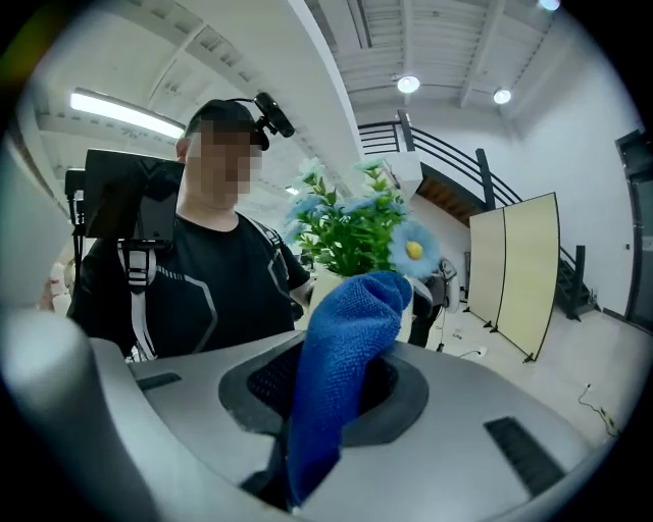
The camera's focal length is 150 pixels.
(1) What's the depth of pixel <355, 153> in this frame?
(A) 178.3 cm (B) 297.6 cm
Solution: A
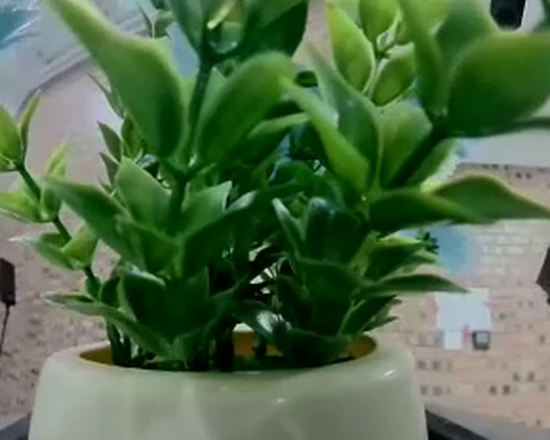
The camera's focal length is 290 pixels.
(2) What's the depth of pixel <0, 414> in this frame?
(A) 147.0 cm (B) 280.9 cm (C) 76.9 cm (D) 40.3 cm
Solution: A
